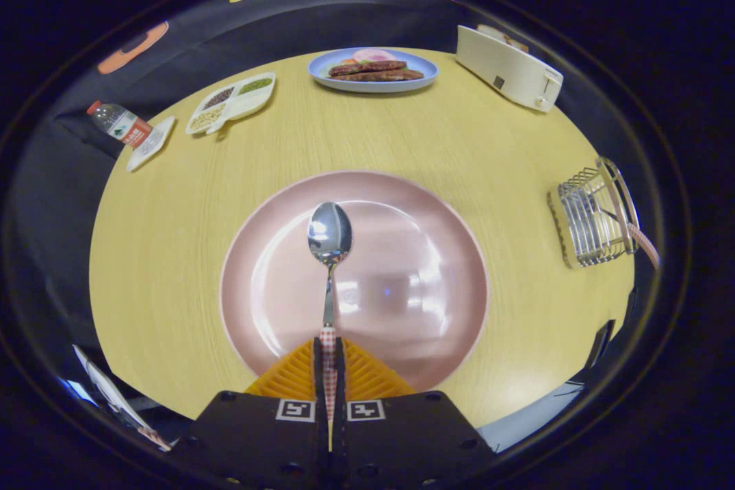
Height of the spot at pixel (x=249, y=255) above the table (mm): 21
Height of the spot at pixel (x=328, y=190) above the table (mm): 17
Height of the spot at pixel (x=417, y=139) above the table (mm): 0
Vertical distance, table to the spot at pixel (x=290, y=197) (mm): 24
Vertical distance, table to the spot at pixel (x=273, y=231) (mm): 15
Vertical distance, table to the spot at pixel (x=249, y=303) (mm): 15
